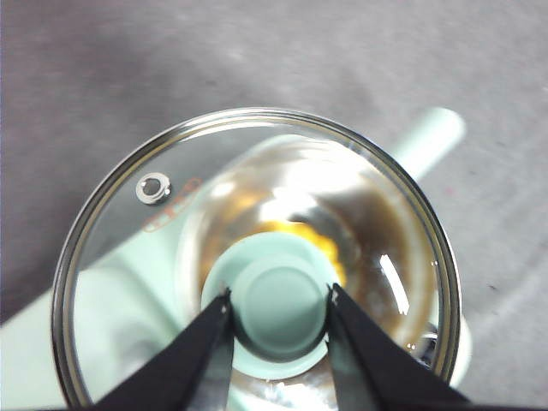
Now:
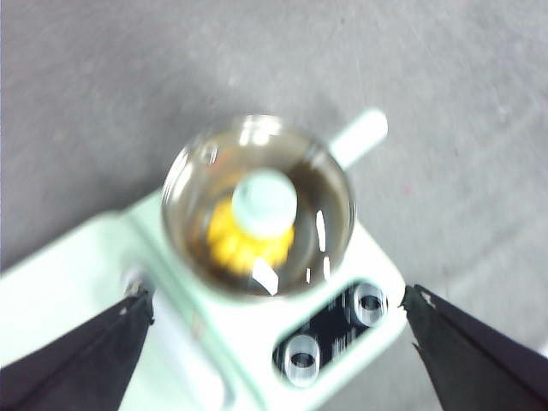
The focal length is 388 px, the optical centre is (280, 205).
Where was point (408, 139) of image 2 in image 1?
hidden
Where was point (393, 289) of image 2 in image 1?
hidden
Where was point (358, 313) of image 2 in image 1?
hidden
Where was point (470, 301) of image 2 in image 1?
[518, 319]
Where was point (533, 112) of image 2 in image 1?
out of view
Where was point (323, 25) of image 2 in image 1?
out of view
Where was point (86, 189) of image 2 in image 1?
[50, 211]
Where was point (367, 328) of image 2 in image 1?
hidden
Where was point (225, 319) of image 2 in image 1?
hidden
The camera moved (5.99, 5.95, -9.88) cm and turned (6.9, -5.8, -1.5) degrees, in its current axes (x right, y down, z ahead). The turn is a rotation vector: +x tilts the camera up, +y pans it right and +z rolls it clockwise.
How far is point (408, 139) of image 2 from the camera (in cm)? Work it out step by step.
Same point in image 1: hidden, so can't triangulate
Estimated depth ≈ 51.2 cm
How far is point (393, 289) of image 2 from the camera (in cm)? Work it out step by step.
Same point in image 1: hidden, so can't triangulate
Estimated depth ≈ 39.6 cm
